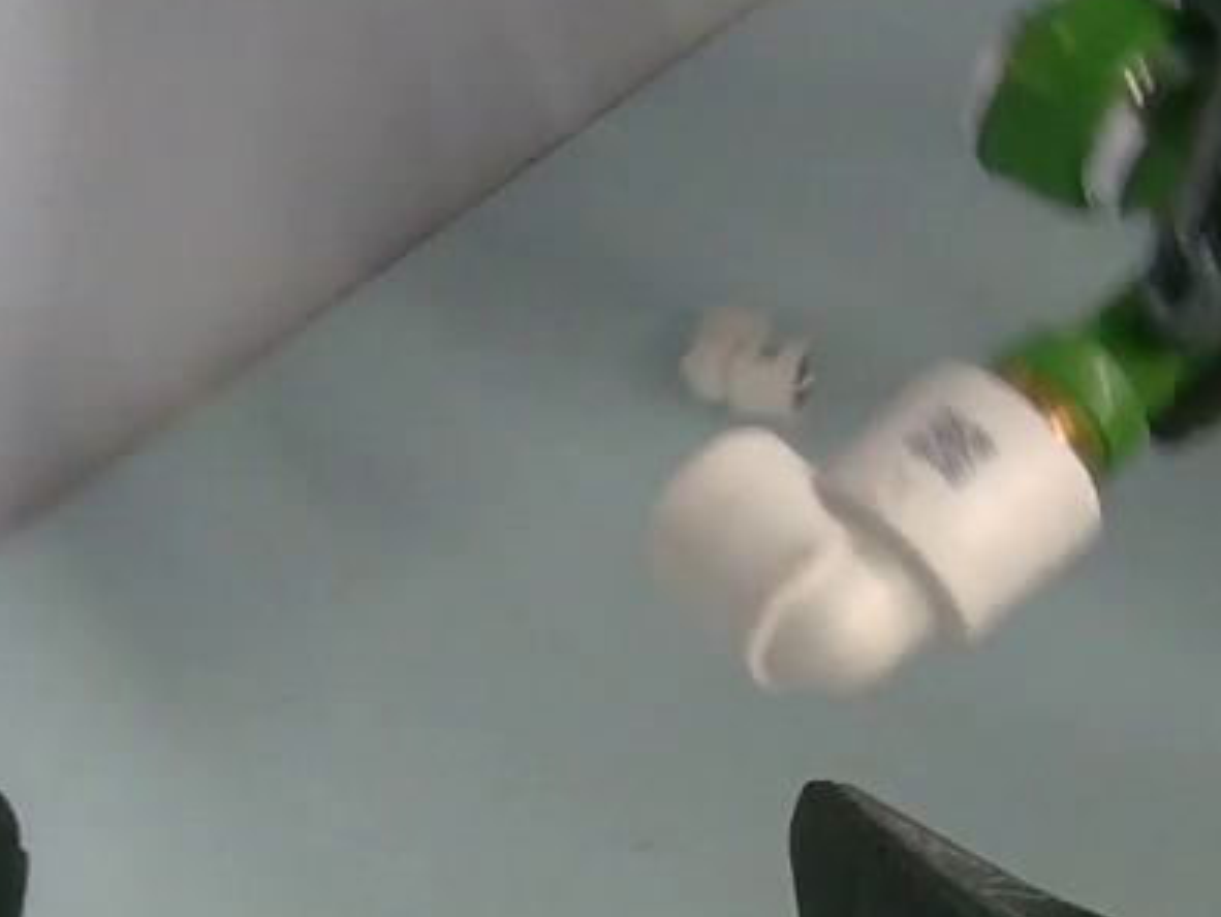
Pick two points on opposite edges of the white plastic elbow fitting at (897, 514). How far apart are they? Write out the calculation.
Actual size ~ 6.1 cm
Opposite edges: (691, 609), (1060, 440)
Apparent size = sqrt((1060 - 691)**2 + (609 - 440)**2) = 406 px
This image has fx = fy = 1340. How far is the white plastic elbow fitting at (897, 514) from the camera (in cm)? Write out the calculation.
Distance from the camera = focal length * actual size / apparent size = 1340 * 6.1 / 406 = 20.1 cm
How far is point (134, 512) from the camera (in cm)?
73.3
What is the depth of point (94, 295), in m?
0.701
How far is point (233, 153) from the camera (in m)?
0.695
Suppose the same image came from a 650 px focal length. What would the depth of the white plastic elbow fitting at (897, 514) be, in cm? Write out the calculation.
Distance from the camera = focal length * actual size / apparent size = 650 * 6.1 / 406 = 9.8 cm
